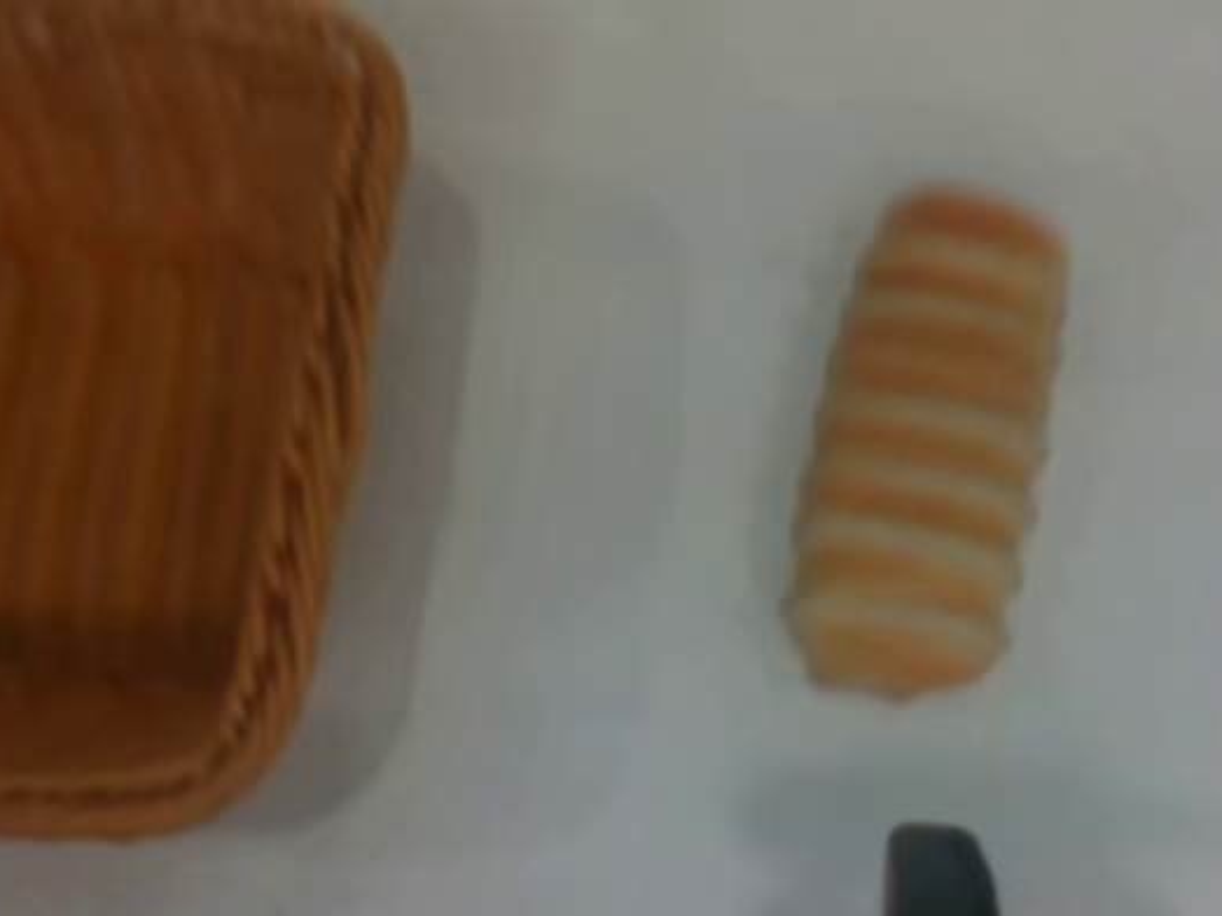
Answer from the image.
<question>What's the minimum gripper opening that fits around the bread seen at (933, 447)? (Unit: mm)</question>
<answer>Roughly 63 mm.</answer>
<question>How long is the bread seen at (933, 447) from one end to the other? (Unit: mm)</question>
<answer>143 mm, roughly.</answer>
